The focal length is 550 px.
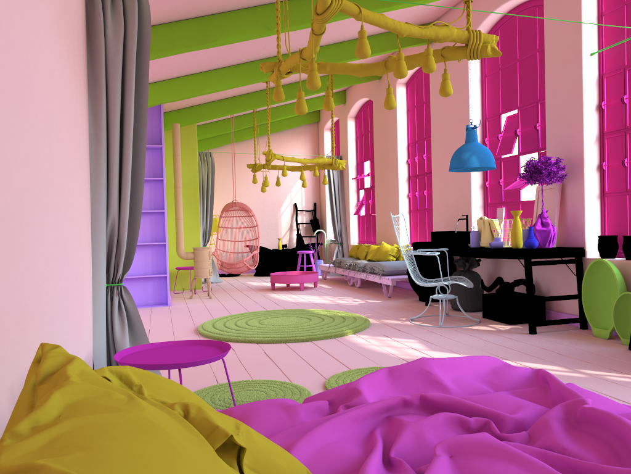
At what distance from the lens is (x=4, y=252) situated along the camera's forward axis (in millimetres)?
1455

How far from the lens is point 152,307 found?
7939 mm

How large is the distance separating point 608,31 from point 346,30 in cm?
322

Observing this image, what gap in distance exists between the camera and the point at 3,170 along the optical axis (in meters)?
1.48

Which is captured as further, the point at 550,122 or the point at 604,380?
the point at 550,122

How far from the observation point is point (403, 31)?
371cm

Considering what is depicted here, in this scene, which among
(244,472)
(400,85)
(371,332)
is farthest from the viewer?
(400,85)

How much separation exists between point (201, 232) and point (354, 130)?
159 inches

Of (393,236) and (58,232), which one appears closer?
(58,232)

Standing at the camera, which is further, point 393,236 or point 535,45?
point 393,236

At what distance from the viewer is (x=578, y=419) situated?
68.4 inches

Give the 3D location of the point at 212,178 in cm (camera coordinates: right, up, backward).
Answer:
(-221, 139, -1168)

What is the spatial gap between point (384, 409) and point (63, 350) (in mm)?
1116

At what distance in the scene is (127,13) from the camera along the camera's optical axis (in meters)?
3.50

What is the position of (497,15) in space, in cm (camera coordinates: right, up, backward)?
(230, 287, -690)

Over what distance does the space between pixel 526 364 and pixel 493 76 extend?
4.41 m

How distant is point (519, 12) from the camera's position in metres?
6.64

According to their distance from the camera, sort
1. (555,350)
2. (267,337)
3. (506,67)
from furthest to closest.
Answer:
1. (506,67)
2. (267,337)
3. (555,350)

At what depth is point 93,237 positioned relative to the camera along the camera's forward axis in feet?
11.0

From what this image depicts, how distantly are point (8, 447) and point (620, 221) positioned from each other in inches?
223

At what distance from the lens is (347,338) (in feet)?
17.4

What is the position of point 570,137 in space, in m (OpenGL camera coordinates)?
(2.62, 1.08, -5.60)

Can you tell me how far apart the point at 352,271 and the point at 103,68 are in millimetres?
6699
